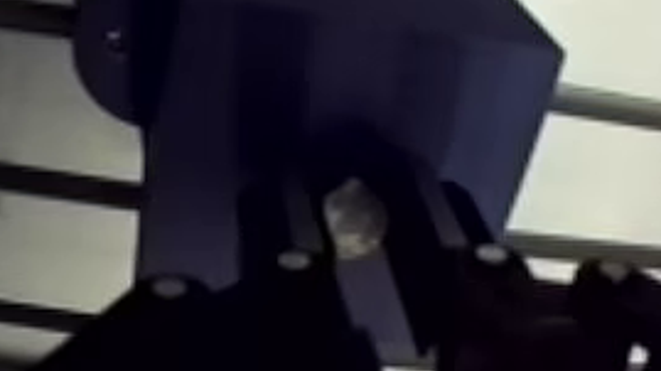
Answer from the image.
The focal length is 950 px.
- From the camera, how far is the spot at pixel (x=436, y=1)? A rough figure will do.
- 195 millimeters
- I need to know which of the spot at pixel (x=352, y=67) and the spot at pixel (x=588, y=6) is farther from the camera.
- the spot at pixel (x=588, y=6)
- How far is the spot at pixel (x=99, y=6) from where the picture was taken? A rough figure will do.
- 225 millimeters
